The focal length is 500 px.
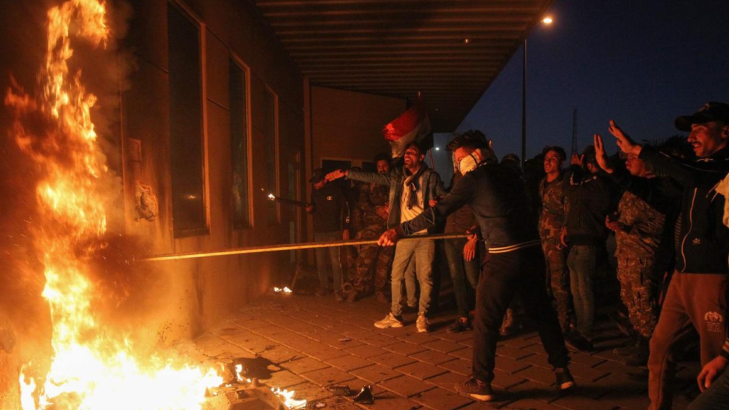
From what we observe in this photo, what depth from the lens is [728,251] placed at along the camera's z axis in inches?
124

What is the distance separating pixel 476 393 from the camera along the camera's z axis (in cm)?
416

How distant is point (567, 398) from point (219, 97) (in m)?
5.37

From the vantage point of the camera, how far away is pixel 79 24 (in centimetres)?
379

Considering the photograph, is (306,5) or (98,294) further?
(306,5)

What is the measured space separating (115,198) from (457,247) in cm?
446

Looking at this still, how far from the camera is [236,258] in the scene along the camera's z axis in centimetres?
746

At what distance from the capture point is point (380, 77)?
43.3 ft

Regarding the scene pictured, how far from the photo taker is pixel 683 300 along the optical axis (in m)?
3.33

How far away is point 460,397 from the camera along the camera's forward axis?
4215 mm

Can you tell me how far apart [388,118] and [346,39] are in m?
4.94

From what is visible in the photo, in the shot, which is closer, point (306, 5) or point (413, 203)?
point (413, 203)

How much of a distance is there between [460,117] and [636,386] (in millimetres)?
16710

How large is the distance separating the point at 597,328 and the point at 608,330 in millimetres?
151

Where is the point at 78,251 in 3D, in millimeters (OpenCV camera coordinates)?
(-2103, 345, 3669)

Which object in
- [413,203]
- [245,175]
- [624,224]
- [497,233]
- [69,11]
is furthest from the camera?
[245,175]

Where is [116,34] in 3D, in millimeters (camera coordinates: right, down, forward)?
(-2167, -1494, 4338)

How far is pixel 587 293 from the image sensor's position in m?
5.78

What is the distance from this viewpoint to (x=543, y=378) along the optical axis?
15.3ft

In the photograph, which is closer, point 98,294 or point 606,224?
point 98,294

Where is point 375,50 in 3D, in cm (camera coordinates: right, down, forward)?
(23, -339, 1098)

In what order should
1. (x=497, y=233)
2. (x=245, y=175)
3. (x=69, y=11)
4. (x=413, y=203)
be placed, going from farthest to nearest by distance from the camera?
(x=245, y=175)
(x=413, y=203)
(x=497, y=233)
(x=69, y=11)

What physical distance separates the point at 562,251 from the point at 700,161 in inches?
115
